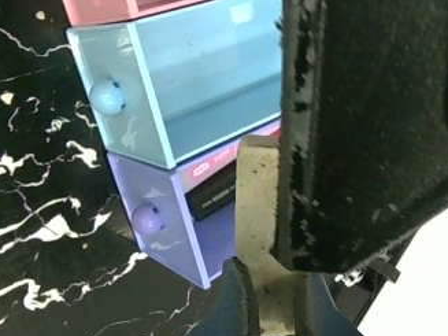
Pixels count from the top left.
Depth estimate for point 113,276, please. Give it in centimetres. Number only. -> 36.0
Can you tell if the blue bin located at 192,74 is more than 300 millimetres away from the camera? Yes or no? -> Yes
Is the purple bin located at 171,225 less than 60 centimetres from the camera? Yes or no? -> Yes
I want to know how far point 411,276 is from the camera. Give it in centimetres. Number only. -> 50.3
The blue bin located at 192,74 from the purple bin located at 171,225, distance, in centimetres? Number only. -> 11.2
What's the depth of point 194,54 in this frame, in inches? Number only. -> 14.5
